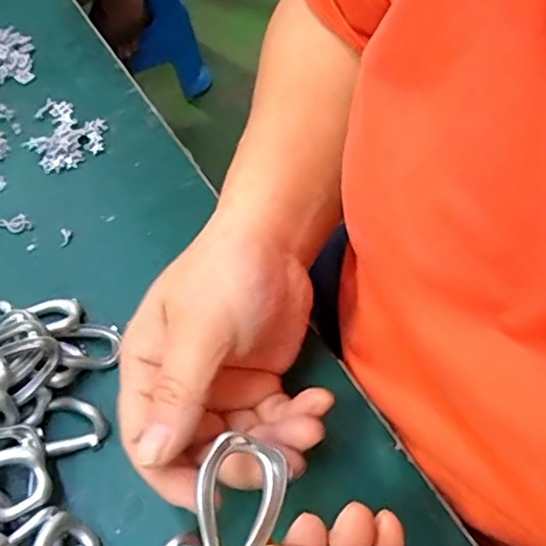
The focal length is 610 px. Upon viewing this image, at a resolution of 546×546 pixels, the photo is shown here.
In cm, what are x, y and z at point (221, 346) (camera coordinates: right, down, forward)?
(-2.0, 2.8, 22.7)

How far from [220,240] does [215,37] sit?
1.44 metres

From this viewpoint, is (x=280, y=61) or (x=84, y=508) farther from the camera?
(x=280, y=61)

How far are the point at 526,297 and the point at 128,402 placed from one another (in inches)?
5.86

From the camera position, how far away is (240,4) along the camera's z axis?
1.62 m

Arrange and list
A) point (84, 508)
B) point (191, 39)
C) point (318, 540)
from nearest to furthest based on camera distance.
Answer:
point (318, 540) < point (84, 508) < point (191, 39)

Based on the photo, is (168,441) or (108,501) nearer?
(168,441)

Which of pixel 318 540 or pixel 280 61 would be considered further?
pixel 280 61

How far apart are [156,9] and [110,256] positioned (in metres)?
1.05

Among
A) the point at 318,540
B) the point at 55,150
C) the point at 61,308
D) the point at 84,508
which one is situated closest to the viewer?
the point at 318,540

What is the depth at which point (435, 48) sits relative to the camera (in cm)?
20.2

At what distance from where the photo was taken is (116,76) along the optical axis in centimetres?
44.0

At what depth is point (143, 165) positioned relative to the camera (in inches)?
15.44

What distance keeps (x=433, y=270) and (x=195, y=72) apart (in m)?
1.28

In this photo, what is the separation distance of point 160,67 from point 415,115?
122.5 centimetres

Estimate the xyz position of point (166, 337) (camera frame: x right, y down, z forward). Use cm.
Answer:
(-4.2, 2.5, 23.2)

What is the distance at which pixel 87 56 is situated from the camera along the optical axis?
456mm

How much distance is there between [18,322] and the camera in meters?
0.29

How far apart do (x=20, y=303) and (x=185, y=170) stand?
5.14 inches

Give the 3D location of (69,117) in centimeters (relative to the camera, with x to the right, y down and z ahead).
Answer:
(-14.1, -10.7, 41.5)

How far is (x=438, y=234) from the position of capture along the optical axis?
0.22 meters

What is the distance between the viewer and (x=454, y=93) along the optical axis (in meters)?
0.20

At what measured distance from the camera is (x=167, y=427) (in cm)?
21.8
